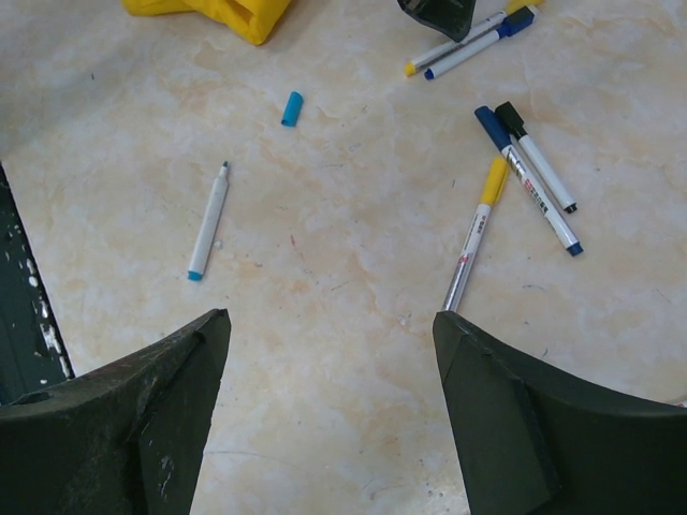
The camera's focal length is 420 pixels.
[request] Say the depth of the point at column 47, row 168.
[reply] 42.4 cm.
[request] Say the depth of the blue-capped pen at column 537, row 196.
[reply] 32.0 cm.
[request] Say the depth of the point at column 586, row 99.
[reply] 34.3 cm.
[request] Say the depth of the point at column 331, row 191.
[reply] 36.1 cm.
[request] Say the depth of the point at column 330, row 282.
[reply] 34.2 cm.
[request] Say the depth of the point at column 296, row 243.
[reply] 35.5 cm.
